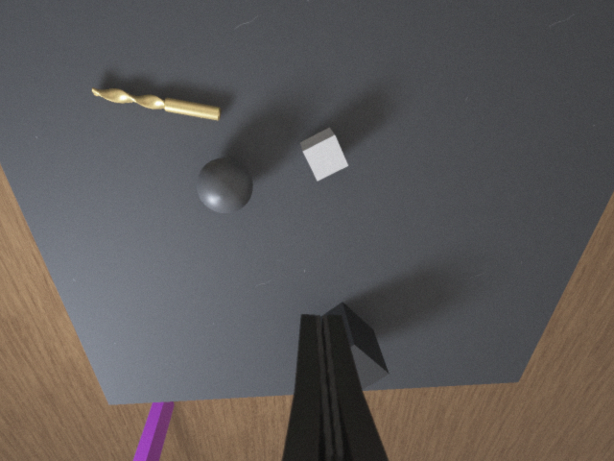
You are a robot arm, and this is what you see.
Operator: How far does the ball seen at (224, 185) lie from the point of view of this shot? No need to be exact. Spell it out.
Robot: Twenty-three centimetres.
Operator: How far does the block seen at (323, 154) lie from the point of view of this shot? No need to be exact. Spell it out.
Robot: Twenty-four centimetres.
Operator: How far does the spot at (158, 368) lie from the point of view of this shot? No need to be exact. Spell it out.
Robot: Thirty-seven centimetres.
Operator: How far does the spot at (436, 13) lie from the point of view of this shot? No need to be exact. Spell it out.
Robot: Twenty-three centimetres.
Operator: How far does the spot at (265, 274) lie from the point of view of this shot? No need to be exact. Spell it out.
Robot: Thirty-two centimetres.
